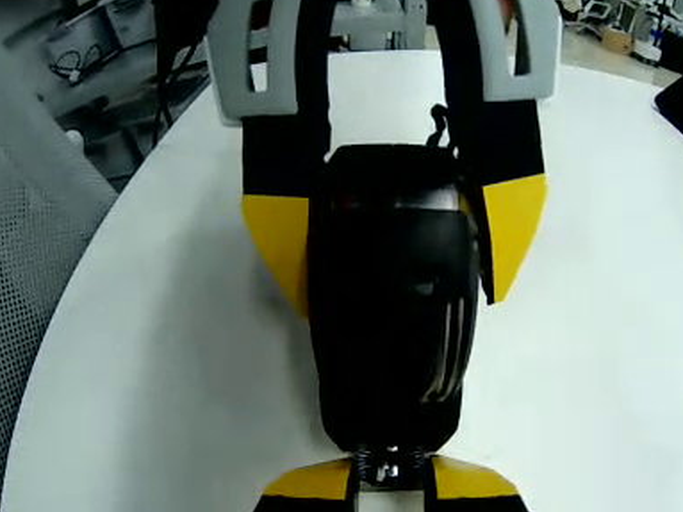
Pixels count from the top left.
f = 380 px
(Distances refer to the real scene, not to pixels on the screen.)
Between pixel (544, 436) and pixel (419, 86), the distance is 32.5 cm.
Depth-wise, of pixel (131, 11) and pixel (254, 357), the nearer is pixel (254, 357).
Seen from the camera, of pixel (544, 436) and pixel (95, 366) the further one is pixel (95, 366).
